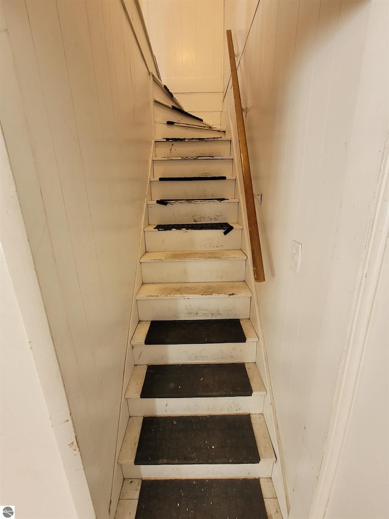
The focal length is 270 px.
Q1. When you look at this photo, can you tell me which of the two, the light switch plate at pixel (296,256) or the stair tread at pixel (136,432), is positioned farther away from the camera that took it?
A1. It would be the stair tread.

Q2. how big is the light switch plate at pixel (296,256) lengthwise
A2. Around 0.12 metres long.

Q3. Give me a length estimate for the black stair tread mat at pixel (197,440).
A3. I make the black stair tread mat at pixel (197,440) about 0.58 metres.

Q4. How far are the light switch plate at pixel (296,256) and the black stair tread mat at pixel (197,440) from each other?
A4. I'd say 1.04 metres.

